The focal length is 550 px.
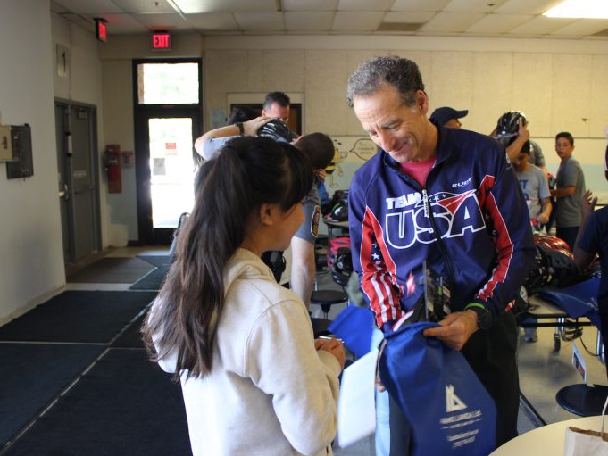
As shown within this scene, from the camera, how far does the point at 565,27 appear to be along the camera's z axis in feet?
26.0

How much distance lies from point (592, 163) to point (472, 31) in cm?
296

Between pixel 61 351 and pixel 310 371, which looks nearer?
pixel 310 371

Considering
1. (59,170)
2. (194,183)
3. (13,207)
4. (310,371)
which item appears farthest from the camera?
(59,170)

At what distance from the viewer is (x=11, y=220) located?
5.05 metres

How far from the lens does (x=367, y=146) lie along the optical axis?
29.0 ft

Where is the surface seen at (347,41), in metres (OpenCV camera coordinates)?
(0.68, -2.89, 8.57)

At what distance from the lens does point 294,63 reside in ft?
28.3

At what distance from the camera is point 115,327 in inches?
189

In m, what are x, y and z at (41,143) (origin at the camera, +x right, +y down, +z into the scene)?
(-2.64, -0.85, 5.64)

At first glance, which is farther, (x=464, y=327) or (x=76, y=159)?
(x=76, y=159)

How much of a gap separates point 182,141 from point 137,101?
0.89 meters

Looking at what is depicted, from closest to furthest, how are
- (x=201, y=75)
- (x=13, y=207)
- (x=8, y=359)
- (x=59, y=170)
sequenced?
(x=8, y=359), (x=13, y=207), (x=59, y=170), (x=201, y=75)

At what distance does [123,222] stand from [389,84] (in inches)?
309

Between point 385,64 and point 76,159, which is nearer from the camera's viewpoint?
point 385,64

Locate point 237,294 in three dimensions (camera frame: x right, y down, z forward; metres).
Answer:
(-0.13, 0.13, 1.08)

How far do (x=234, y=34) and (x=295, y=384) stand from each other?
8170 millimetres

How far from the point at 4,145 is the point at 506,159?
14.9ft

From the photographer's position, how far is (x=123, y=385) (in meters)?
3.64

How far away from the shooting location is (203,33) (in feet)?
27.5

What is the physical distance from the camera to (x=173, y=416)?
10.5 ft

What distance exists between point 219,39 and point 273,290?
814 cm

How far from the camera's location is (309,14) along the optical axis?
7.39m
